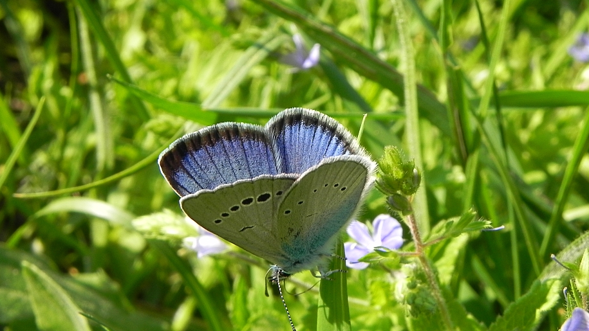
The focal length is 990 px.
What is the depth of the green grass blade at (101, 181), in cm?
14.6
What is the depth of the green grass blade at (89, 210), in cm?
19.5
